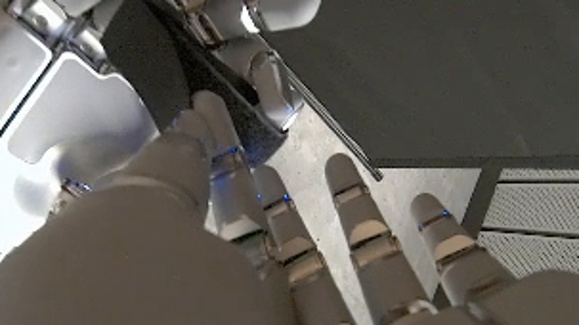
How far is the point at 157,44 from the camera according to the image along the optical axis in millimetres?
195

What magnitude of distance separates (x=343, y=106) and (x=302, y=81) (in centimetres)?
10.0

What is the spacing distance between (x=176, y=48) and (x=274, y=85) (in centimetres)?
4.4

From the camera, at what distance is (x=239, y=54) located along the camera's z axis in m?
0.213

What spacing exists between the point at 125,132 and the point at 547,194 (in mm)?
1565

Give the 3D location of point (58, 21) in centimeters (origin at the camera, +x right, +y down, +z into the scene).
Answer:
(-9.9, -5.3, 19.3)

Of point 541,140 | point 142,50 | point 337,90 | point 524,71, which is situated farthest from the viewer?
point 337,90

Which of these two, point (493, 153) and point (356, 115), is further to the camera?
point (356, 115)

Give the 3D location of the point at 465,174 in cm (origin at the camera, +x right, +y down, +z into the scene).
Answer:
(65.2, 5.1, 159.4)

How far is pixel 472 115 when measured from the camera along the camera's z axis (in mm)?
760

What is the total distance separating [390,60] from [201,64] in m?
0.618

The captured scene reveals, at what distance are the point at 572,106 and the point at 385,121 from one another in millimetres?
351

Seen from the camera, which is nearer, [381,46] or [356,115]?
[381,46]

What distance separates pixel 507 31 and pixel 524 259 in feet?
3.297

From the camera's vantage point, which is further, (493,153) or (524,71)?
(493,153)

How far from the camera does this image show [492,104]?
2.351 ft

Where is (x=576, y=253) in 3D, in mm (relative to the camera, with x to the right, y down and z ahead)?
(874, 259, 1276)

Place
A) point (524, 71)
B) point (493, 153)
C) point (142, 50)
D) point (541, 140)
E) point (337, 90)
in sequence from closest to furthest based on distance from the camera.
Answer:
point (142, 50), point (524, 71), point (541, 140), point (493, 153), point (337, 90)

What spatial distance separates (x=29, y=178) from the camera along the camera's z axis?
0.203 m

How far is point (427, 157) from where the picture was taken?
36.67 inches

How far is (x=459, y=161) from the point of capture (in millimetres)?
879

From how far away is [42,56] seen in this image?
188 millimetres

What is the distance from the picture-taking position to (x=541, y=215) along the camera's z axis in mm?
1416
